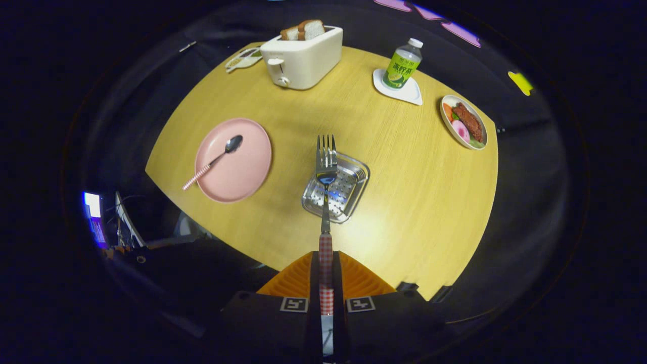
> Point to a plate, then give the depth in millimeters. It may not be in the frame, in which case answer "None".
<247, 176>, 322 mm
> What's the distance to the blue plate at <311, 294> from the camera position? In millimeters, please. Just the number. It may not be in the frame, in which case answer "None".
None
